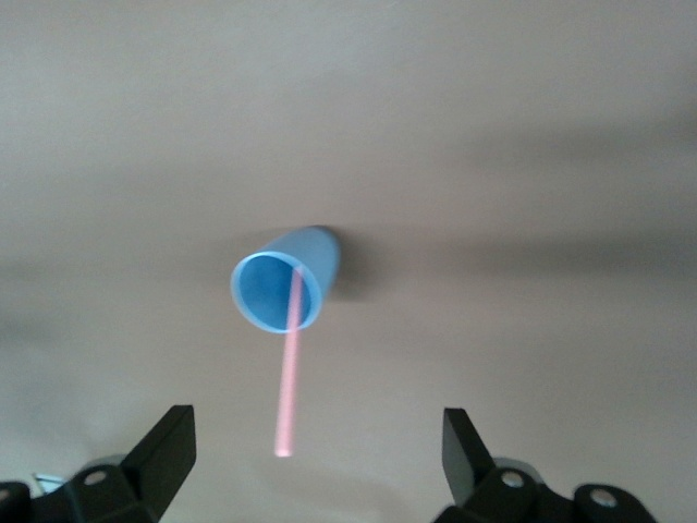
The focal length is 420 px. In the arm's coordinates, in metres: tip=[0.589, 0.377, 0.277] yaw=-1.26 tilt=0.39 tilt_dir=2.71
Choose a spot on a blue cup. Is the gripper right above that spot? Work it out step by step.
Blue cup: pixel (280, 288)
Going straight down, the gripper lands at: (413, 216)
Error right in the image ≈ -0.127 m
Error up in the image ≈ -0.072 m
Image right, in the arm's axes = (cos(yaw), sin(yaw)) = (cos(-1.26), sin(-1.26)) = (0.306, -0.952)
Image up, in the arm's axes = (-sin(yaw), cos(yaw)) = (0.952, 0.306)
Move = error right × image right + error up × image up = -0.127 × (0.306, -0.952) + (-0.072) × (0.952, 0.306) = (-0.107, 0.099) m
Target = tip + move = (0.589, 0.377) + (-0.107, 0.099) = (0.482, 0.476) m
Length of the move = √((-0.107)² + 0.099²) = 0.146 m
Lined up (within 0.02 m)? 0.146 ≥ 0.02, so no
